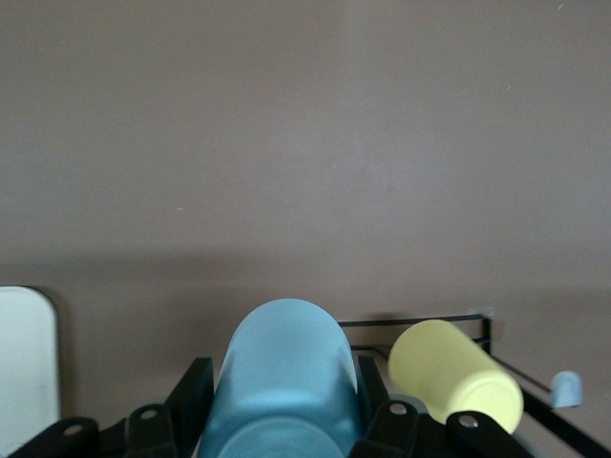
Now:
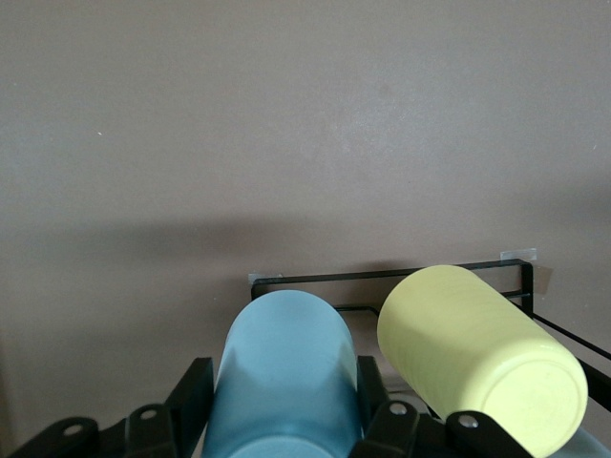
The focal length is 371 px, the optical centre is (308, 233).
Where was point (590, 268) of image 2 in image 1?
[530, 322]
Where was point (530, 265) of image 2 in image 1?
[489, 319]
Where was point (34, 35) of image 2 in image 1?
[140, 134]
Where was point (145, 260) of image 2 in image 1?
[203, 304]
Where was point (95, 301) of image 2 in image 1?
[159, 335]
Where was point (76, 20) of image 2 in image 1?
[172, 125]
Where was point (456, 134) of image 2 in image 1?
[438, 221]
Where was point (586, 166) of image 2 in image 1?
[527, 249]
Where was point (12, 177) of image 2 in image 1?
[107, 236]
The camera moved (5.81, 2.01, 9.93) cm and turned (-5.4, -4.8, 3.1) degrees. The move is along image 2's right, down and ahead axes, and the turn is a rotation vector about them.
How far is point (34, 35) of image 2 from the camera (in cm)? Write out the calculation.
Same point in image 1: (140, 134)
Lens distortion: small
Corrected for the turn = (140, 134) rotated by (5.4, 4.8, -3.1) degrees = (166, 108)
Parallax in x = 166 - 34 = 132 px
Pixels from centre = 166 - 308 = -142 px
Depth = (focal length × move right - pixels from centre × move ahead) / parallax = (371 × 5.81 - (-142) × 9.93) / 132 = (2155.51 - (-1410.06)) / 132 = 3565.57 / 132 = 27.0 cm
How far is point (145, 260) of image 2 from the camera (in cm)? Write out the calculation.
Same point in image 1: (203, 304)
Lens distortion: small
Corrected for the turn = (203, 304) rotated by (5.4, 4.8, -3.1) degrees = (240, 272)
Parallax in x = 240 - 145 = 95 px
Pixels from centre = 240 - 308 = -68 px
Depth = (focal length × move right - pixels from centre × move ahead) / parallax = (371 × 5.81 - (-68) × 9.93) / 95 = (2155.51 - (-675.24)) / 95 = 2830.75 / 95 = 29.8 cm
